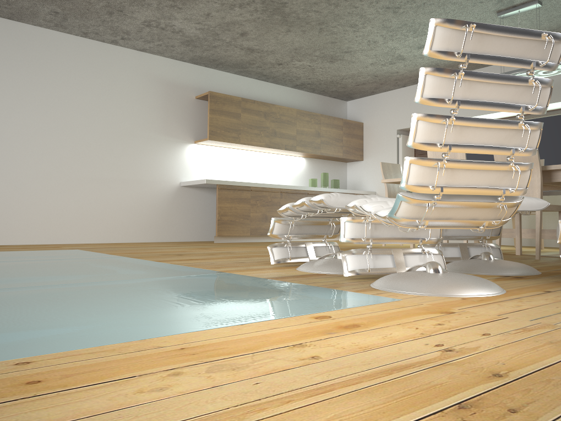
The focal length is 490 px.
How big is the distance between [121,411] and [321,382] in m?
0.33

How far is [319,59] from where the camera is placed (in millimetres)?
6450

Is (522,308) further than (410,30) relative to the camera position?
No

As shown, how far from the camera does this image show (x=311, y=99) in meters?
8.15

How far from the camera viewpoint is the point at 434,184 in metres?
1.82

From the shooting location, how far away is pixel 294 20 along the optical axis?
521 centimetres

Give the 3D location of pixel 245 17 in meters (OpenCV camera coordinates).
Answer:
(-0.38, -2.06, 5.15)

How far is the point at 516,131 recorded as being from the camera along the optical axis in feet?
6.00

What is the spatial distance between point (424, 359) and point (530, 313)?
71 cm

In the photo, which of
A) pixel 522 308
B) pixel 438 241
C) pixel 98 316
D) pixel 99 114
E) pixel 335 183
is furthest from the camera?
pixel 335 183

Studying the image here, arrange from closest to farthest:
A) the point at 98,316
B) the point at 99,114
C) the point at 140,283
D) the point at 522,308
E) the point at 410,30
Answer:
the point at 98,316 → the point at 522,308 → the point at 140,283 → the point at 410,30 → the point at 99,114

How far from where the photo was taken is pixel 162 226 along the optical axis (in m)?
6.40

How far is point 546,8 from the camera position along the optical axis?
4.86 meters

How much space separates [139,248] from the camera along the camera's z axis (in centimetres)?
480

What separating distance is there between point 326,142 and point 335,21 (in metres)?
2.76

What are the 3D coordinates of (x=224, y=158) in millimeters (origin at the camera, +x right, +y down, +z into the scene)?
(-803, -744, 7024)

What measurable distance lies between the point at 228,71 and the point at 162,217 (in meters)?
2.33

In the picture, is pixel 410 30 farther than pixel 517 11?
Yes

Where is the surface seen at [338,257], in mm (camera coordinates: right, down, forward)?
(335, 272, 2838)

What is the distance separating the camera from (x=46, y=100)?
5.50 metres

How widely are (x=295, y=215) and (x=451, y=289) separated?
4.06ft

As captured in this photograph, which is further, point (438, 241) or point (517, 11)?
point (517, 11)

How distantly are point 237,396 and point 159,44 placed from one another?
5.89m
